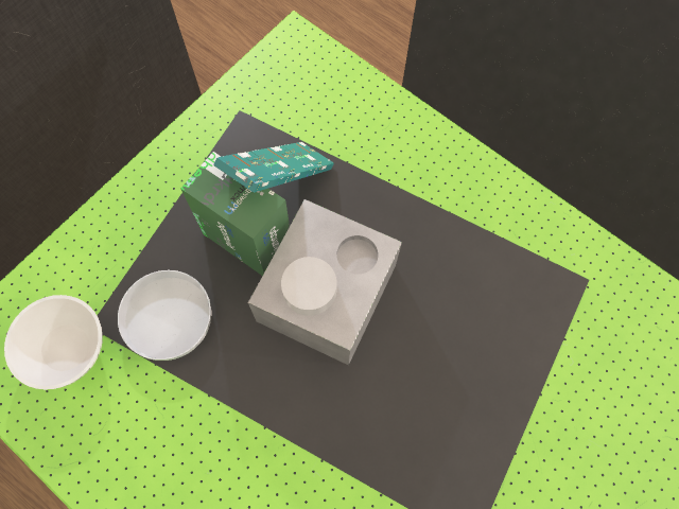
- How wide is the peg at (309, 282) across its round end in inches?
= 1.8
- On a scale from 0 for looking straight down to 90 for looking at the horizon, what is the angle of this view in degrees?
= 20
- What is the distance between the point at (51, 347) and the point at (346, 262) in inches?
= 10.9
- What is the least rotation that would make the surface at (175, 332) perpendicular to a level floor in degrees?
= 90
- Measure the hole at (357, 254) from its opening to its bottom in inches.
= 0.3
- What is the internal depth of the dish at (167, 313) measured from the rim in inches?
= 0.5
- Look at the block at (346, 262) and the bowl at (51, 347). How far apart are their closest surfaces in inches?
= 5.2
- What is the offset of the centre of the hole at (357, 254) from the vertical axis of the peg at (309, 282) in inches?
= 2.0
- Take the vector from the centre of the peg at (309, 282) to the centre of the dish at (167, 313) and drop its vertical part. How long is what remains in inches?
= 5.2
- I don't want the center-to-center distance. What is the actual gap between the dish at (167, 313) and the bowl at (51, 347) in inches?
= 0.6
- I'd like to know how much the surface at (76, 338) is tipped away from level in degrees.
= 0
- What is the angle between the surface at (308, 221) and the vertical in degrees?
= 90
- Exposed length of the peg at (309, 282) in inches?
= 0.7
